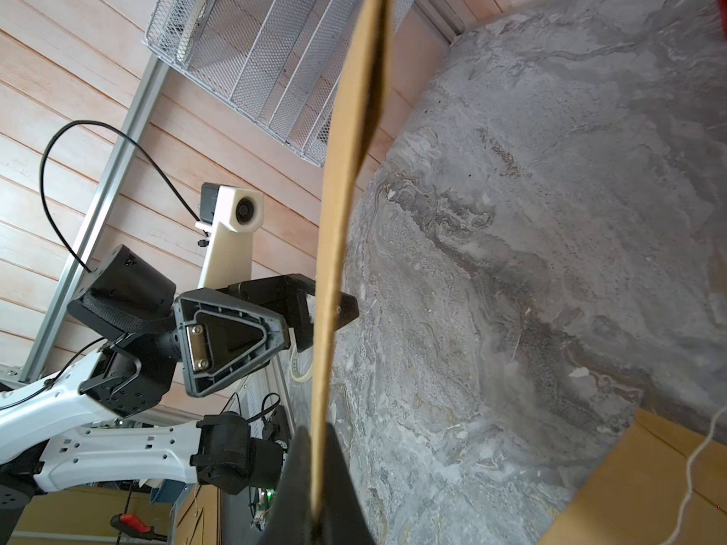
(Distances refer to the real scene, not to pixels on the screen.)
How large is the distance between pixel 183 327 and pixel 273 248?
1.663 feet

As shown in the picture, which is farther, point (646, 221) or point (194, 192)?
point (194, 192)

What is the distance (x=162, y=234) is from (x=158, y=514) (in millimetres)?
744

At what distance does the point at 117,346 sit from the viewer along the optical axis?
0.23 meters

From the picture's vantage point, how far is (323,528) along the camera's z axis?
0.206ft

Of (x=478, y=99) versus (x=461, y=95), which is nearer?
(x=478, y=99)

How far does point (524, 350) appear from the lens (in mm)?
308

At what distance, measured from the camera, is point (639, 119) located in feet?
1.03

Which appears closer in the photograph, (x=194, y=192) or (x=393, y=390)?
(x=393, y=390)

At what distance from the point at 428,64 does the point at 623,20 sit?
34.6cm

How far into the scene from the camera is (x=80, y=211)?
1.627ft

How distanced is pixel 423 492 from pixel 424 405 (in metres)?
0.08

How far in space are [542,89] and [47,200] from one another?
2.583 ft

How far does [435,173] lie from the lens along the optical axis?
0.51m

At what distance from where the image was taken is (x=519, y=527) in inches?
10.24

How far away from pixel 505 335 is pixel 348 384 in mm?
236

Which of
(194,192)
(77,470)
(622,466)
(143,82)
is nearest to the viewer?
(622,466)

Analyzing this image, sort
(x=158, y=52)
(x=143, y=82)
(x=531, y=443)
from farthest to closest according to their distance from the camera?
(x=143, y=82)
(x=158, y=52)
(x=531, y=443)

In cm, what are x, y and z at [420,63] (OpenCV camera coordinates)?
(10.9, -39.2, 63.9)

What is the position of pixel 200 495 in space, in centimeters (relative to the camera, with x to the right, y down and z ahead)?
(-37.1, 47.2, 65.7)

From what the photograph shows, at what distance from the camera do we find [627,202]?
29.6cm

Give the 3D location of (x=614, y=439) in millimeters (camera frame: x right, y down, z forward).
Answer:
(169, 107, 245)

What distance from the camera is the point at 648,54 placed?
1.090 feet
